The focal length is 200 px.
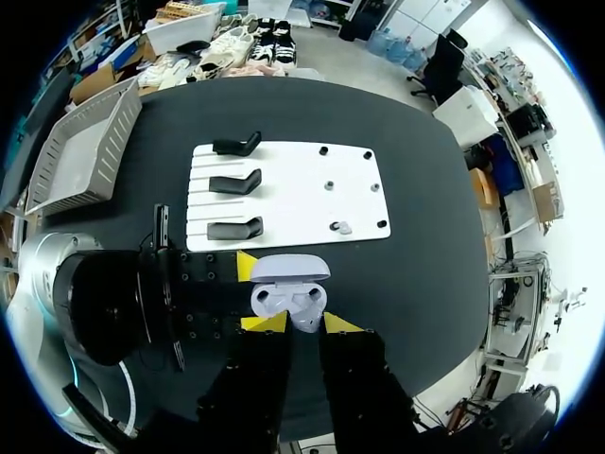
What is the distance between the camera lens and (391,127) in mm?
360

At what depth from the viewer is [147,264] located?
0.350ft

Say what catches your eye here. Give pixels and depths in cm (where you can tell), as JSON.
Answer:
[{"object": "black bench", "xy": [416, 169], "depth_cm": 35.3}, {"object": "grey box", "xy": [77, 156]}, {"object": "white board", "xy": [293, 195], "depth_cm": 27.1}, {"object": "loose earbud", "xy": [342, 228], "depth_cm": 24.5}, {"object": "open earbud case", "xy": [287, 301], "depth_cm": 11.2}]

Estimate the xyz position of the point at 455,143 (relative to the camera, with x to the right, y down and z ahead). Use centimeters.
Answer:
(45.4, -28.8, 43.3)

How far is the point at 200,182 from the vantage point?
242 mm

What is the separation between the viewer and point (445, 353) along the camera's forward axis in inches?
12.22

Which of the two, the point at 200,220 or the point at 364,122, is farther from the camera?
the point at 364,122

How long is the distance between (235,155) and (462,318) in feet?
1.864

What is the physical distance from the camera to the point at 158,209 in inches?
4.55

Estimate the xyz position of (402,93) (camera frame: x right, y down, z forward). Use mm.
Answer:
(1068, -1614, 1607)

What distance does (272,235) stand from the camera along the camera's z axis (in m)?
0.257

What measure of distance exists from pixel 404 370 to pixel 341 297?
0.692ft

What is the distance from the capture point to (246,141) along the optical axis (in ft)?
0.906

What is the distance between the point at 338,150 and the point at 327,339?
0.952 ft

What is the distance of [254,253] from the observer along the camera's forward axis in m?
0.254

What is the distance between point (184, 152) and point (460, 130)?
2291 mm

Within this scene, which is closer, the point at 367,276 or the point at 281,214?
the point at 281,214

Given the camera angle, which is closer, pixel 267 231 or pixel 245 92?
pixel 267 231
